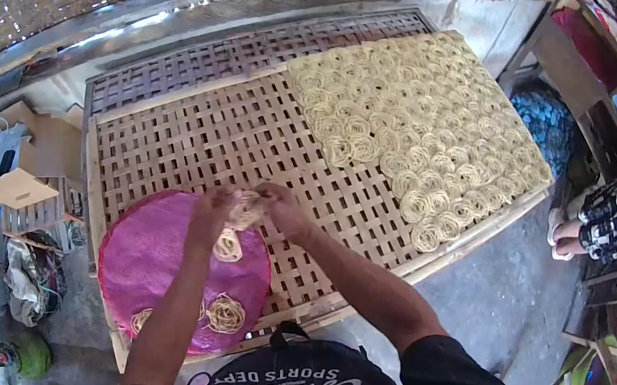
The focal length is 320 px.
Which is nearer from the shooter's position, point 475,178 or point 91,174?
point 91,174

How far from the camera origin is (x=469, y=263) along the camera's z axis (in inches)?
53.43

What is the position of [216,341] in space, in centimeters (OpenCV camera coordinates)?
(-16.4, 29.3, 55.3)

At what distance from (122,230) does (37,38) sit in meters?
0.71

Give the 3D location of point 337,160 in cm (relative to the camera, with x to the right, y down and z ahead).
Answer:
(6.6, -7.2, 72.5)

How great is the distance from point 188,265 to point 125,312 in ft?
0.81

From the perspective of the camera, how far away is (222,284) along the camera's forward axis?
0.60 m

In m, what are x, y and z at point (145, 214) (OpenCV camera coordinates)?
(-0.341, 0.053, 0.618)

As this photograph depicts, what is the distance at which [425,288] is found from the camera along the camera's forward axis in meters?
1.32

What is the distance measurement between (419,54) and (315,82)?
351 mm

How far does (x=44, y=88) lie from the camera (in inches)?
28.87

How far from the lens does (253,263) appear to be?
62.2 centimetres

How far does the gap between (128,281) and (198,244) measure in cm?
24.5

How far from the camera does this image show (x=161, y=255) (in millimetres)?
596

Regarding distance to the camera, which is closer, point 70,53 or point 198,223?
point 198,223

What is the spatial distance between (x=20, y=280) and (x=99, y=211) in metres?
0.93

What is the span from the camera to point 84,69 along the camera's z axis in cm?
78.1

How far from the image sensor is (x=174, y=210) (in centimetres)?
62.8

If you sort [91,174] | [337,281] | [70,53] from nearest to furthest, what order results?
[337,281] < [91,174] < [70,53]

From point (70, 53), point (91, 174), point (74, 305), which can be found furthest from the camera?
point (74, 305)

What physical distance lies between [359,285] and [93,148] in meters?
0.68

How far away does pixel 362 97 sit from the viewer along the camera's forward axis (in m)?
0.79

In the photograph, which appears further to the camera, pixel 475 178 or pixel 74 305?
pixel 74 305
